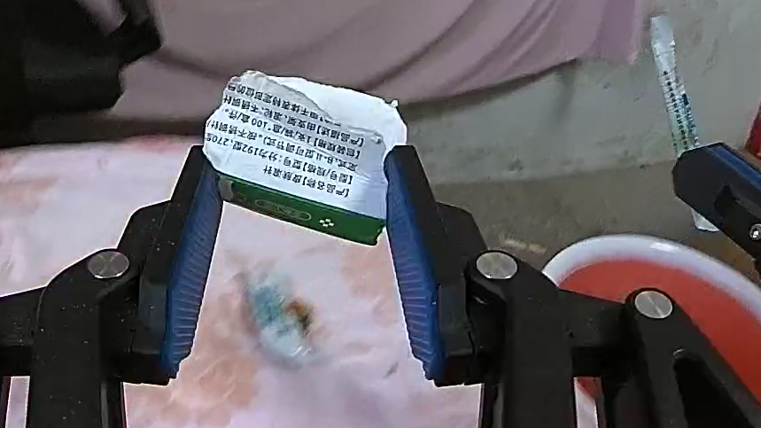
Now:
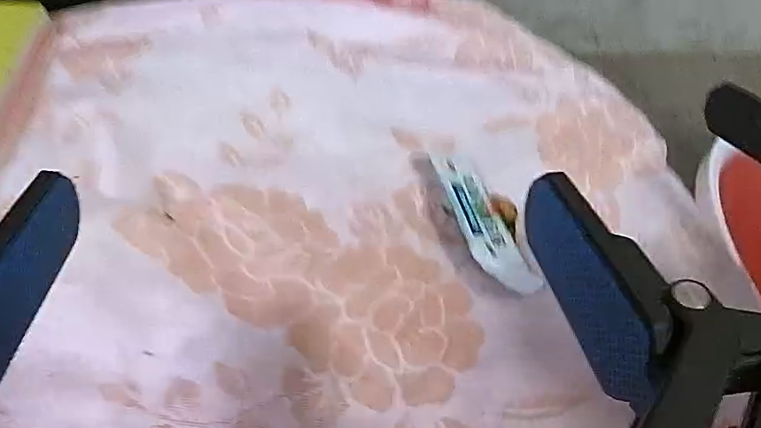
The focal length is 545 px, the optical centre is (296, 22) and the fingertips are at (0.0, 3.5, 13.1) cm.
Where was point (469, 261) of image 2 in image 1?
[258, 343]
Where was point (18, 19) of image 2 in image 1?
out of view
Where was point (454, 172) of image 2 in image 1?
[262, 283]
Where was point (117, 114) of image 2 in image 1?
[28, 230]
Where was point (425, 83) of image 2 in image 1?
[256, 220]
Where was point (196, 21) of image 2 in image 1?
[93, 168]
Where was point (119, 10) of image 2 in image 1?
[39, 155]
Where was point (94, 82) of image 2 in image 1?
[15, 207]
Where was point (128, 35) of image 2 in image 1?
[43, 174]
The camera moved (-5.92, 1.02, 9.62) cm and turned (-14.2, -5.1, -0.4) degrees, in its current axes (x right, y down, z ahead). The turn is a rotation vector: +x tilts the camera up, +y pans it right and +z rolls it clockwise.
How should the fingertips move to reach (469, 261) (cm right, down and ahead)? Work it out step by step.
In image 1: (258, 343)
Lens distortion: too large to triangulate
Depth by eye ~ 18.2 cm
Right of the camera ~ 6.4 cm
Down from the camera ~ 8.9 cm
Offset = (right, down, depth) - fingertips = (6.4, 8.9, 18.2) - (0.0, 3.5, 13.1) = (6.4, 5.4, 5.1) cm
Would closing now pinch that exact spot? no
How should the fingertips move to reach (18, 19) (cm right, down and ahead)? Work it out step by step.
In image 1: out of view, so can't triangulate
Depth by eye ~ 27.3 cm
Right of the camera ~ -15.4 cm
Down from the camera ~ -0.2 cm
Offset = (right, down, depth) - fingertips = (-15.4, -0.2, 27.3) - (0.0, 3.5, 13.1) = (-15.4, -3.7, 14.2) cm
Would closing now pinch that exact spot? no
